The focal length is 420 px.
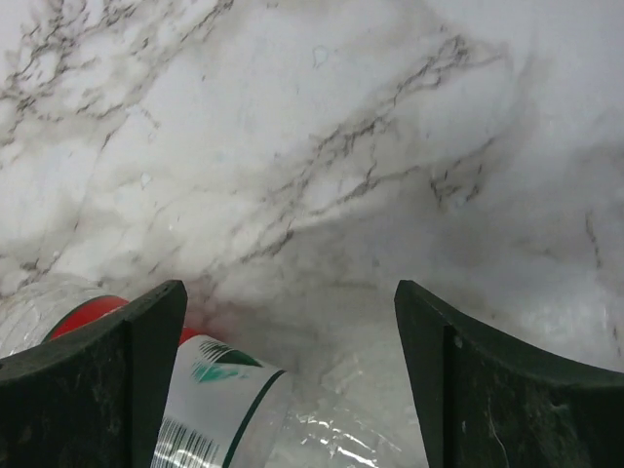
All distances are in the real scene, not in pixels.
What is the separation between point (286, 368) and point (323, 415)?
0.03m

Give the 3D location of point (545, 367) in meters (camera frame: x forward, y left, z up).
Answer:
(0.074, -0.041, -0.023)

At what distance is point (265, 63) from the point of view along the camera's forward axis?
0.17m

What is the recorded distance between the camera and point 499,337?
93mm

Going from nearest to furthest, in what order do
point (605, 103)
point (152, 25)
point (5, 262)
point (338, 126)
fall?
1. point (605, 103)
2. point (338, 126)
3. point (152, 25)
4. point (5, 262)

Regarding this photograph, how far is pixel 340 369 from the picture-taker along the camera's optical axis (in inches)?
7.35

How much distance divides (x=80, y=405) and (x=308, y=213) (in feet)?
0.39

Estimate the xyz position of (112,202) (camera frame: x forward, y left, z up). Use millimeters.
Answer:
(215, 103, 16)

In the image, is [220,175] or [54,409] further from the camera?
[220,175]

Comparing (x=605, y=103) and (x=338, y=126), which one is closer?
(x=605, y=103)

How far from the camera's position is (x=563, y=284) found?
0.15 meters

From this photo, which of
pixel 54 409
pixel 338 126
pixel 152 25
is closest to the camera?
pixel 54 409

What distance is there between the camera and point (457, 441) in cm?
9.2

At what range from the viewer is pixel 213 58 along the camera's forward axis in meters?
0.18

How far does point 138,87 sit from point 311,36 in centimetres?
8.8

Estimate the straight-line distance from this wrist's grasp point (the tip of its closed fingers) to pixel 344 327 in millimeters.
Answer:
46

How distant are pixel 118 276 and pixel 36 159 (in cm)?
8.0

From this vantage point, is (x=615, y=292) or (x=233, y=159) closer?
(x=615, y=292)

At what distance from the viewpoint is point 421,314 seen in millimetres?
118

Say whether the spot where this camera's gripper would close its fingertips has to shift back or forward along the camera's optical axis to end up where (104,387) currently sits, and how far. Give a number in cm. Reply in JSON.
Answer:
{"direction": "back", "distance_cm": 6.1}

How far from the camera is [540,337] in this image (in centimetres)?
15.6

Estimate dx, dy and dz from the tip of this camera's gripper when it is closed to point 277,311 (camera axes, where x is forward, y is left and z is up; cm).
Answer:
(4.4, 0.7, -1.6)

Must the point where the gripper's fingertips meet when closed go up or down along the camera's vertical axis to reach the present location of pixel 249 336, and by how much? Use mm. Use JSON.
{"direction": "down", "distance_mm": 30}

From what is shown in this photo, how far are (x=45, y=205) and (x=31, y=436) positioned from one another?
20.4 cm

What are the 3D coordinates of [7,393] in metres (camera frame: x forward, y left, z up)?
(0.059, 0.044, -0.023)

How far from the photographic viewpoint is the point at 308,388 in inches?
7.65
